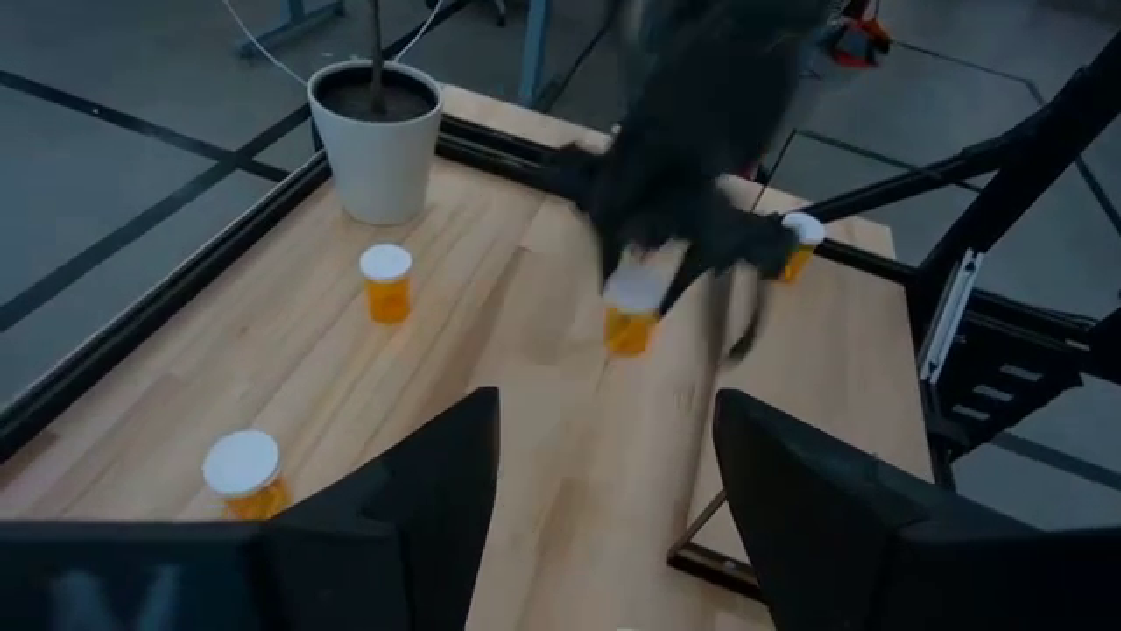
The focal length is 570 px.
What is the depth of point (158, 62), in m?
2.416
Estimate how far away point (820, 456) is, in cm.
7.6
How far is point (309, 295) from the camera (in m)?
0.564
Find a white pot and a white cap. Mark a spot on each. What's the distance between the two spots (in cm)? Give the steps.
White pot: pixel (379, 151), depth ≈ 56.5 cm
White cap: pixel (242, 458), depth ≈ 37.5 cm
Difference in the image plane ≈ 26.2 cm
Depth difference = 56.5 − 37.5 = 19.0 cm
Distance = √(difference in the image plane² + depth difference²) = √(26.2² + 19.0²) = 32.4 cm
